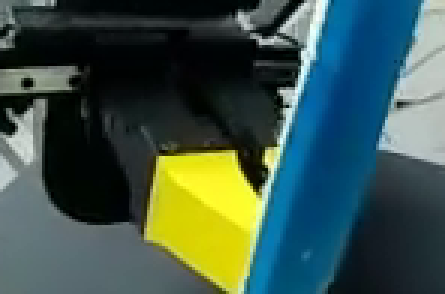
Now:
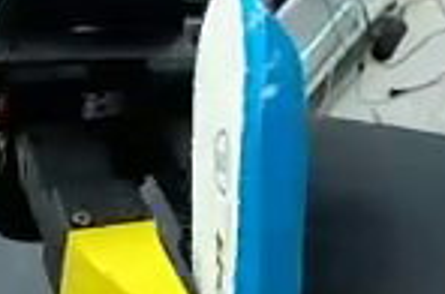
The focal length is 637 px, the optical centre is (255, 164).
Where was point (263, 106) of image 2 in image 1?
moved
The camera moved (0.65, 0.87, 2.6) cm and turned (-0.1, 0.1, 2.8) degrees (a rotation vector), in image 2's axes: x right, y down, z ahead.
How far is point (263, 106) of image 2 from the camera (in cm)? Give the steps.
In image 1: it moved, so can't triangulate
Depth ≈ 8.6 cm
